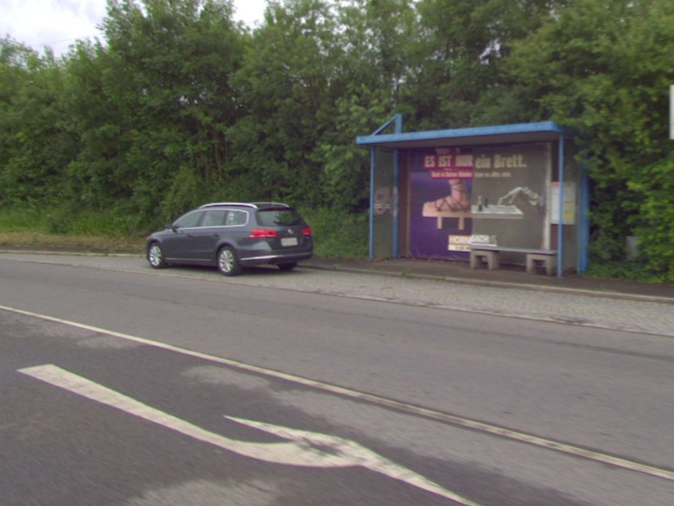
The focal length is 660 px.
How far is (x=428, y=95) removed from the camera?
1719cm

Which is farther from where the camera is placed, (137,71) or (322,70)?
(137,71)

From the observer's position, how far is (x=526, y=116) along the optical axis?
42.3 feet

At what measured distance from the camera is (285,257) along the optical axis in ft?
44.5

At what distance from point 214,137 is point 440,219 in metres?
11.0

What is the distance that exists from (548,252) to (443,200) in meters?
3.29

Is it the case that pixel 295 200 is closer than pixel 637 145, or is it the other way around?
pixel 637 145

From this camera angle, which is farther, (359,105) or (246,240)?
(359,105)

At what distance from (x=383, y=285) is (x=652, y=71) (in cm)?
610

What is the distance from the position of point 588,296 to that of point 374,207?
7661mm

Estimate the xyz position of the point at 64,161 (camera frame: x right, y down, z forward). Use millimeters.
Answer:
(-10791, -3598, 27145)

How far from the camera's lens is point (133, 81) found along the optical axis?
22937mm

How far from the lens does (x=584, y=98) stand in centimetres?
1183

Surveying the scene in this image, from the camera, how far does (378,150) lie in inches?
637

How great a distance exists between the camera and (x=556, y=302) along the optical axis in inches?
380

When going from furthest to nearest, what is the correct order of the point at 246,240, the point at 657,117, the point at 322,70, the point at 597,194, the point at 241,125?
the point at 241,125
the point at 322,70
the point at 246,240
the point at 597,194
the point at 657,117

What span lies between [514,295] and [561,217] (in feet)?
7.56

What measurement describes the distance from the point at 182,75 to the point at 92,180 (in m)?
6.84

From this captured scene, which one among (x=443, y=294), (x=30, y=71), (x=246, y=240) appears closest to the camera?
(x=443, y=294)

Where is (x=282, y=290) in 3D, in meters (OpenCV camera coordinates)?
(-0.93, 0.62, 11.75)

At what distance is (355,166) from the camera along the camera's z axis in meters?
16.5

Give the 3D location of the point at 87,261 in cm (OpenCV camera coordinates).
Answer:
(-694, 20, 1933)

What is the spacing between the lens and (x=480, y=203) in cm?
1435
